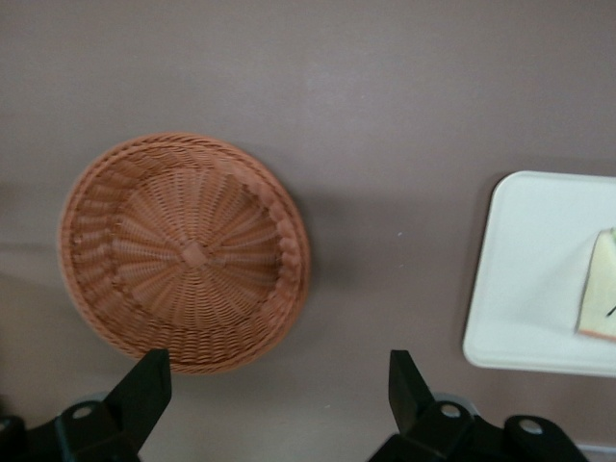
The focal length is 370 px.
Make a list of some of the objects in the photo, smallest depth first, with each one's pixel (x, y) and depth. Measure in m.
- white tray: [542, 229], 0.466 m
- brown wicker basket: [188, 244], 0.475 m

